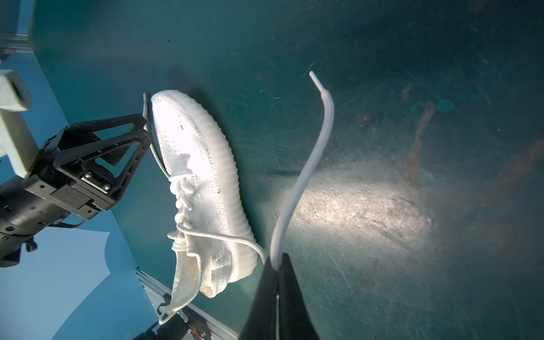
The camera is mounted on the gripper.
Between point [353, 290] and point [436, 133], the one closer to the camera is point [436, 133].
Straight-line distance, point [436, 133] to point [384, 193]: 5.2 centimetres.
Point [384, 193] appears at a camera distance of 15.0 centimetres.
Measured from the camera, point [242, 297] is 33.0 centimetres away.
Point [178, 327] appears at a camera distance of 48.7 centimetres.
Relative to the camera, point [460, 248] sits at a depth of 13.5 centimetres.
